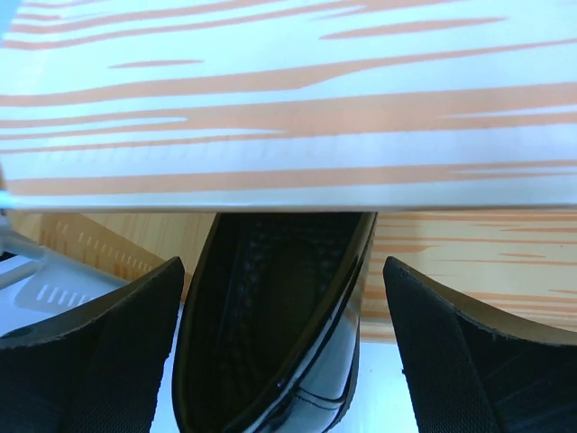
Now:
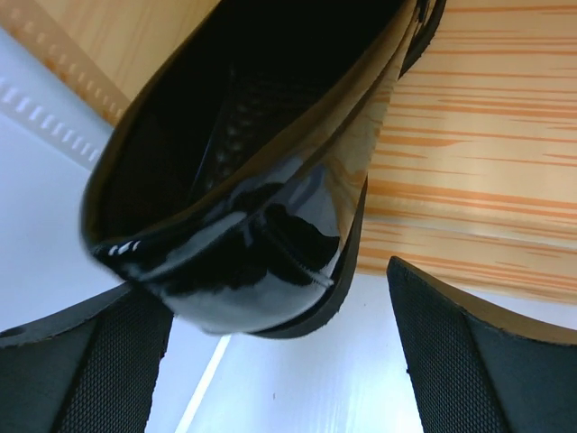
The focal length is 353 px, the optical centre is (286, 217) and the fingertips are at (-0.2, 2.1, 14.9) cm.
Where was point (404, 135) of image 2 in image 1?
[390, 243]
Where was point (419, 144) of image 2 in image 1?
[402, 251]
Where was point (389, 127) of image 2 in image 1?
[376, 237]
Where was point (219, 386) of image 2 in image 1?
out of view
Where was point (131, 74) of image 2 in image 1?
[163, 245]
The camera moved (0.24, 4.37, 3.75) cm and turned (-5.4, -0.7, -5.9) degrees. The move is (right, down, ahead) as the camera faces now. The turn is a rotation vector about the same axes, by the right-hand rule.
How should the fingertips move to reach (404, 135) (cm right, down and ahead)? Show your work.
Match in image 1: (390, 243)
Lens distortion: small
Without the rotation = (390, 243) rotated by (5.4, 0.7, 5.9) degrees = (393, 221)
Parallax in y = 221 - 135 = 86 px
Pixels from centre = 221 - 217 = 4 px
Depth = (focal length × move down - pixels from centre × move ahead) / parallax = (353 × 4.37 - 4 × 3.75) / 86 = (1542.61 - 15) / 86 = 1527.61 / 86 = 17.8 cm
Right of the camera = (x - centre x) × depth / focal length = (404 - 286) × 17.8 / 353 = 6.0 cm
Down from the camera = (y - centre y) × depth / focal length = (135 - 217) × 17.8 / 353 = -4.1 cm
Offset = (right, down, depth) - fingertips = (6.0, -4.1, 17.8) - (-0.2, 2.1, 14.9) = (6.2, -6.2, 2.9) cm
Between the fingers? no
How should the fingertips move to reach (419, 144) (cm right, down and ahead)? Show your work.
Match in image 1: (402, 251)
Lens distortion: small
Without the rotation = (402, 251) rotated by (5.4, 0.7, 5.9) degrees = (404, 230)
Parallax in y = 230 - 144 = 86 px
Pixels from centre = 230 - 217 = 13 px
Depth = (focal length × move down - pixels from centre × move ahead) / parallax = (353 × 4.37 - 13 × 3.75) / 86 = (1542.61 - 48.75) / 86 = 1493.86 / 86 = 17.4 cm
Right of the camera = (x - centre x) × depth / focal length = (419 - 286) × 17.4 / 353 = 6.6 cm
Down from the camera = (y - centre y) × depth / focal length = (144 - 217) × 17.4 / 353 = -3.6 cm
Offset = (right, down, depth) - fingertips = (6.6, -3.6, 17.4) - (-0.2, 2.1, 14.9) = (6.8, -5.7, 2.5) cm
Between the fingers? no
